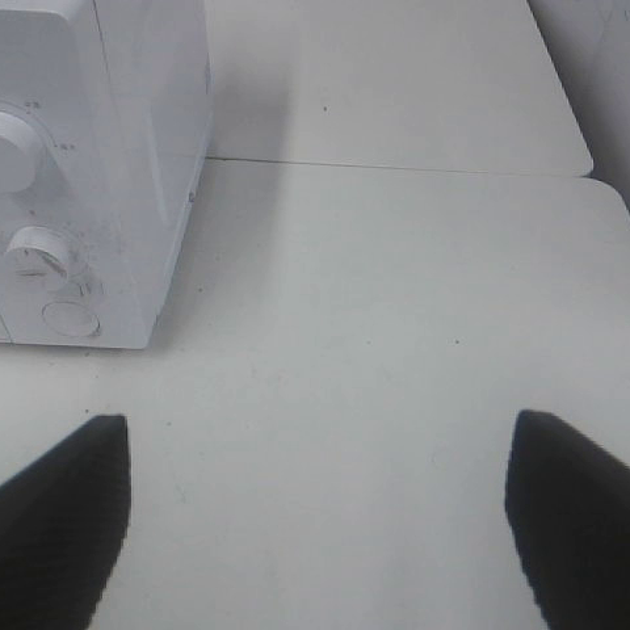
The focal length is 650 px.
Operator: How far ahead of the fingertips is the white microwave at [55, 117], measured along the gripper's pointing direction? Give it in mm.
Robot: 230 mm
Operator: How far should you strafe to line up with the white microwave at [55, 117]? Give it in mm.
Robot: 123 mm to the left
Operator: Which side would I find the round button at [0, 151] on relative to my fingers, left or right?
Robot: left
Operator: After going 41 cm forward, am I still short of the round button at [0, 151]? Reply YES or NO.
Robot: NO
